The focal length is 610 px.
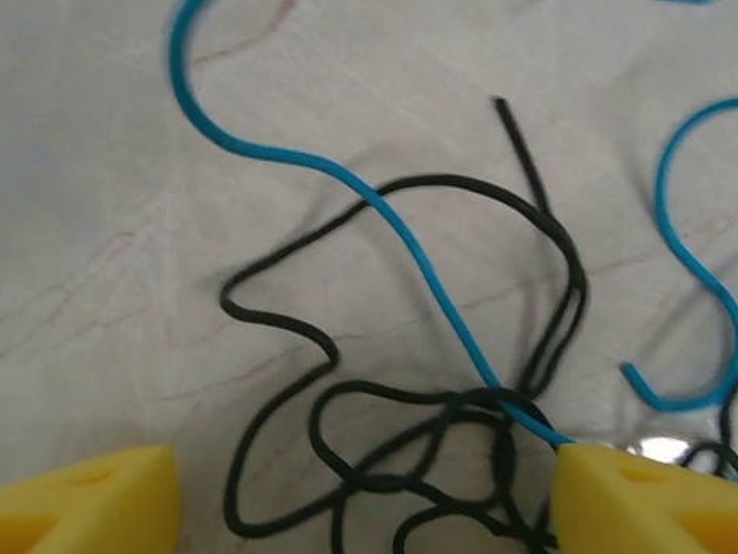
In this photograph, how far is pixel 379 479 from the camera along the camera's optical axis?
99 millimetres

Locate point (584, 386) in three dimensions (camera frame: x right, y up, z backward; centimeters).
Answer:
(3.6, -1.8, -10.4)

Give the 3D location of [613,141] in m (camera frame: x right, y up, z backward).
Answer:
(0.043, 0.024, -0.107)

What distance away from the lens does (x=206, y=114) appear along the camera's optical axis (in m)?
0.099

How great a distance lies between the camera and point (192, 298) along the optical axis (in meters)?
0.097

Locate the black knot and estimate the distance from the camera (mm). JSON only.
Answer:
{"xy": [409, 434], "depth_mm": 100}

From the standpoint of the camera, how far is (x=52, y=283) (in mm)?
95

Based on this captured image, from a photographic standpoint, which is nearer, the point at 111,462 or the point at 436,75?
the point at 111,462

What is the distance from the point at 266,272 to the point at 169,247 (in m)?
0.016

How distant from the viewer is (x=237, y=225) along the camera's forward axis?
99 mm

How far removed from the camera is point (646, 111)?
0.355 ft

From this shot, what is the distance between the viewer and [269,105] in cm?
10.0

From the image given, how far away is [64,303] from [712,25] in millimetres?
123

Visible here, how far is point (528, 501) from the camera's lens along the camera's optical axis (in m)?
0.102

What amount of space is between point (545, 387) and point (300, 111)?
61 millimetres

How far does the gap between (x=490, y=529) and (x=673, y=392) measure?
0.127ft
